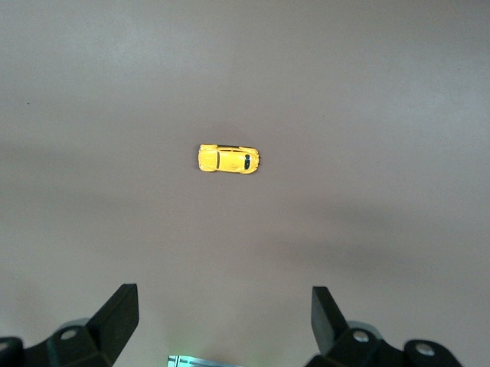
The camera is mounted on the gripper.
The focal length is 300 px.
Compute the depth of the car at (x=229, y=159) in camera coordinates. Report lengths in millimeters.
497 mm

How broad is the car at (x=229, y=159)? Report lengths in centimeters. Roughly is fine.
4 cm

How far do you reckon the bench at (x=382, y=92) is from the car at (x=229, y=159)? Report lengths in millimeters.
283 mm

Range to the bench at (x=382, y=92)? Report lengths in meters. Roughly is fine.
0.50 m

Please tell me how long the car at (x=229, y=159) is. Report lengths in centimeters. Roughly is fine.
11 cm

